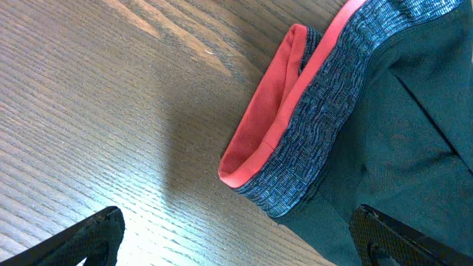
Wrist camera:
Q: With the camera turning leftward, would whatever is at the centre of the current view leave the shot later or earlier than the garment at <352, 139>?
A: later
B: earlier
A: A
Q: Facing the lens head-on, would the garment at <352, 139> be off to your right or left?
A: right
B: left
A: B
